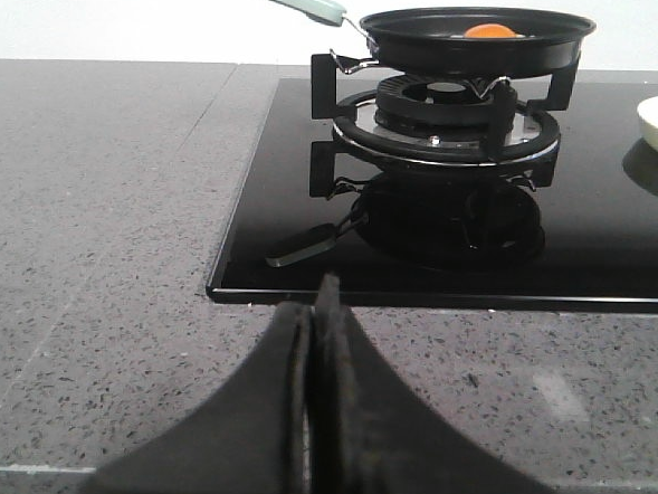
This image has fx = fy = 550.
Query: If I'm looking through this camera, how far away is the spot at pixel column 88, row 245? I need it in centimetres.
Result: About 29.0 cm.
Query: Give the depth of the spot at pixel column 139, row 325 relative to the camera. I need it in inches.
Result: About 9.2 in.
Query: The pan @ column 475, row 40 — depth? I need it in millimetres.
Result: About 331 mm.
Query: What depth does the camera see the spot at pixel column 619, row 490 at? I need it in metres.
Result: About 0.172 m.
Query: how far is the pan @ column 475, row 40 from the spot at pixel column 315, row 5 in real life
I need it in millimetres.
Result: About 107 mm.
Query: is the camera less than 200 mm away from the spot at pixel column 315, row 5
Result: No.
